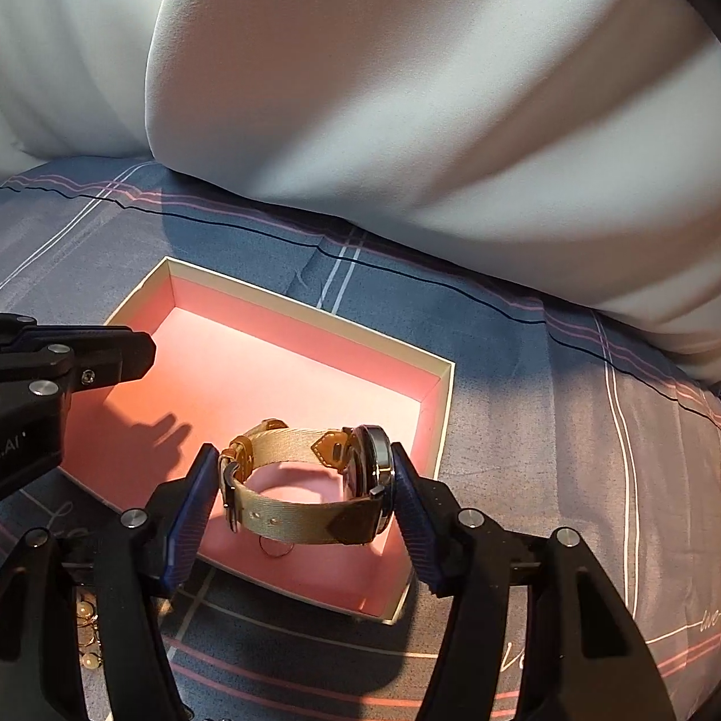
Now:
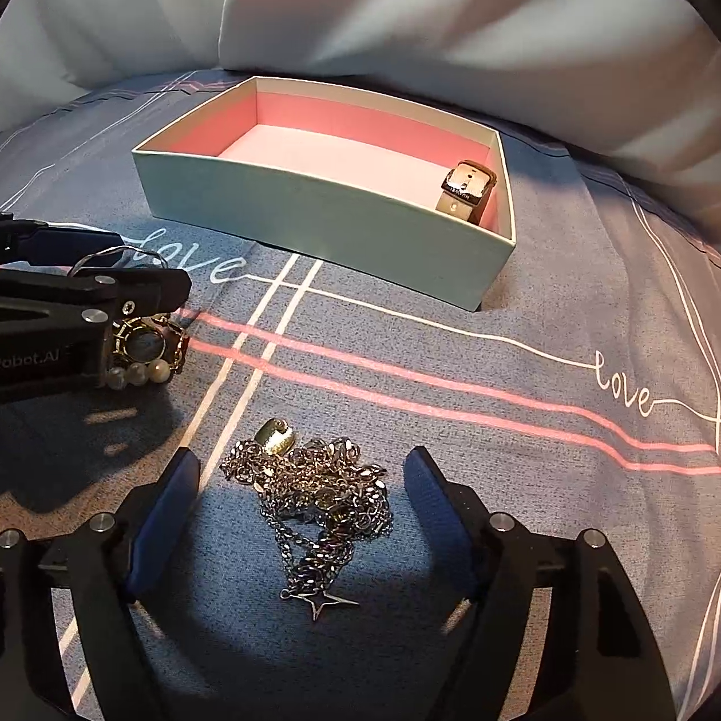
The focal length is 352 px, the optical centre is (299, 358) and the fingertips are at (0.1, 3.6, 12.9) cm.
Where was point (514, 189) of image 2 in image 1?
[457, 408]
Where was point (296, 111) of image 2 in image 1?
[216, 306]
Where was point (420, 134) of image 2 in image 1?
[359, 355]
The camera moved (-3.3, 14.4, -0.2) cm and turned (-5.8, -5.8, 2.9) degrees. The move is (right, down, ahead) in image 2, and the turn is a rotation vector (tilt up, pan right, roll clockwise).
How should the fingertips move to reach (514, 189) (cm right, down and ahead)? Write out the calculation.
Match in image 1: (457, 408)
Lens distortion: too large to triangulate
Depth by eye: about 21.6 cm
Right of the camera: about 16.9 cm
Down from the camera: about -13.3 cm
From the fingertips = (right, down, depth) - fingertips = (16.9, -13.3, 21.6) - (0.1, 3.6, 12.9) = (16.8, -16.9, 8.7) cm
Between the fingers? no
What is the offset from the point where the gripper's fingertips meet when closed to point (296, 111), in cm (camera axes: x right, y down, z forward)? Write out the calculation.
Match in image 1: (216, 306)
Lens distortion: too large to triangulate
Depth by eye: about 23.8 cm
Right of the camera: about -0.3 cm
Down from the camera: about -20.3 cm
From the fingertips = (right, down, depth) - fingertips = (-0.3, -20.3, 23.8) - (0.1, 3.6, 12.9) = (-0.4, -23.9, 10.9) cm
Between the fingers? no
